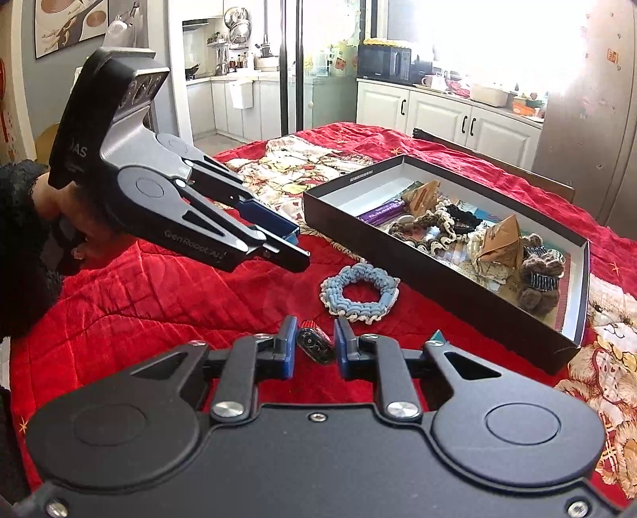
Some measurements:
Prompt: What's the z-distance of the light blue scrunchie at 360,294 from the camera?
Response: ~259 millimeters

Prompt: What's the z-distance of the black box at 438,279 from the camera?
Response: ~237 millimeters

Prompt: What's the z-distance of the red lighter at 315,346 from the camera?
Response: ~135 millimeters

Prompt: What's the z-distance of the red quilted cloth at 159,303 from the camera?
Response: ~246 millimeters

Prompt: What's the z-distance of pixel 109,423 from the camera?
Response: ~42 millimeters

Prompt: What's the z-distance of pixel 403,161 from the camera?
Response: ~447 millimeters

